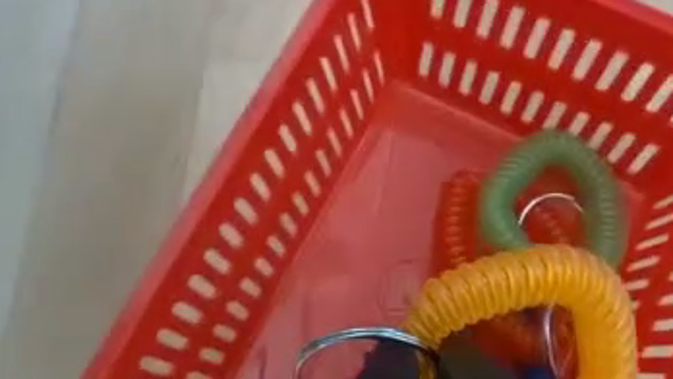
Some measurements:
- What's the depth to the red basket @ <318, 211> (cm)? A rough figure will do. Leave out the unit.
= 19
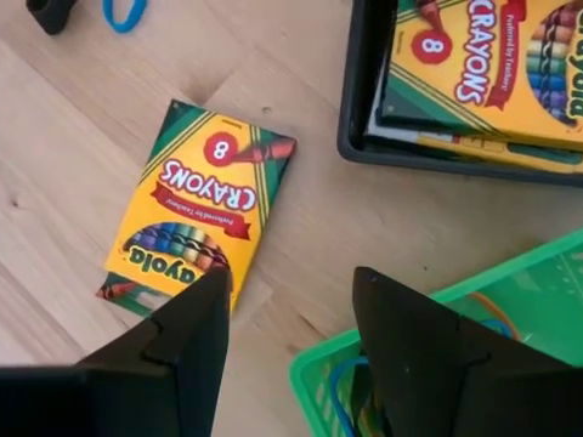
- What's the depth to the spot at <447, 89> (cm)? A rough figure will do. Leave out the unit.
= 19
